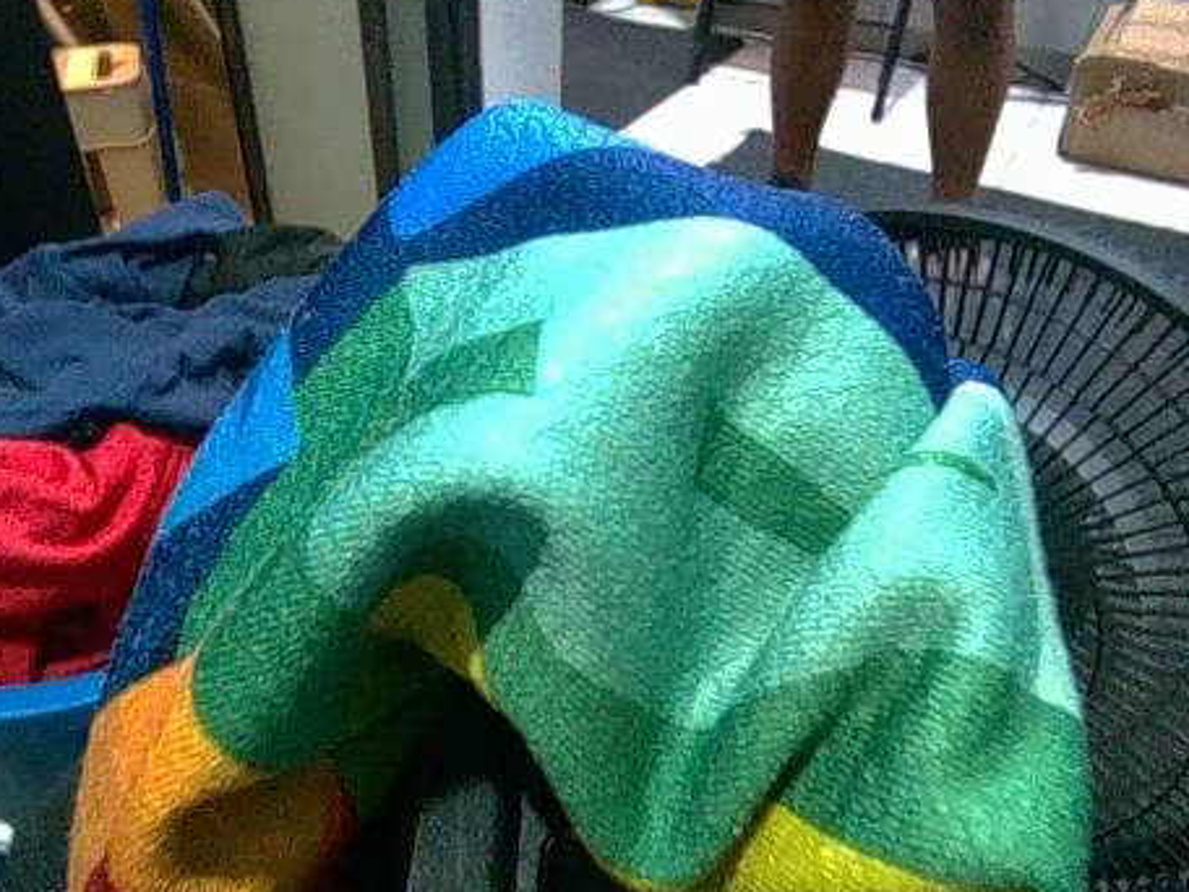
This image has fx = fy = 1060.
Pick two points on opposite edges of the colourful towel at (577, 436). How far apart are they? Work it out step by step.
True size ≈ 5.1 cm
Endpoints: (577, 118), (577, 835)
Size in pixels = 835 − 118 = 717 px
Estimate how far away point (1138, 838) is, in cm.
39.8
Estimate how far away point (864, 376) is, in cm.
6.8
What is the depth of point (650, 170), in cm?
7.3
